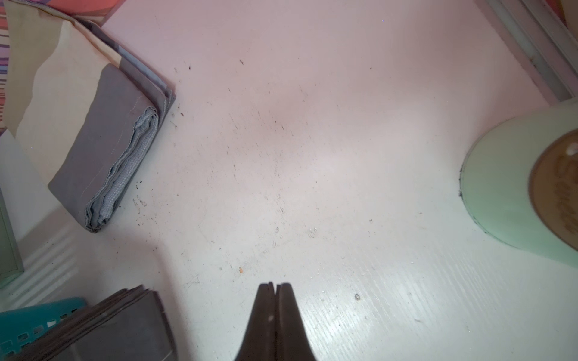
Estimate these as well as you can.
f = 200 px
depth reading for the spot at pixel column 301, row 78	0.222 m
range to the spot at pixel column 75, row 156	0.284 m
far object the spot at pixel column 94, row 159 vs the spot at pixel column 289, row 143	the spot at pixel column 94, row 159
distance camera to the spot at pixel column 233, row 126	0.241 m
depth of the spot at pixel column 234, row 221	0.239 m
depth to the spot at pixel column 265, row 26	0.235 m
